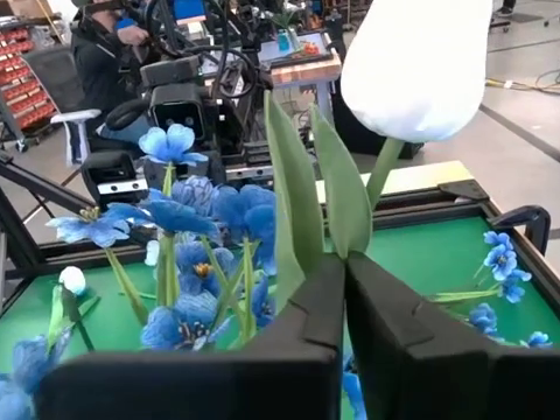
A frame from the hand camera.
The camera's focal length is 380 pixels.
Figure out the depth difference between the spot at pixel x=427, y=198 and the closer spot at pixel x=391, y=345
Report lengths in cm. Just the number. 53.3
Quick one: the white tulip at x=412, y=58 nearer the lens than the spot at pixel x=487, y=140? Yes
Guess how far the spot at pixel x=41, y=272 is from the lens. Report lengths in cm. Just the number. 63.1
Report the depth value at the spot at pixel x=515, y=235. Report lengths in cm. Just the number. 47.5
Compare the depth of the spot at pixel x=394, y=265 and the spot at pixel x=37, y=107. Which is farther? spot at pixel x=37, y=107
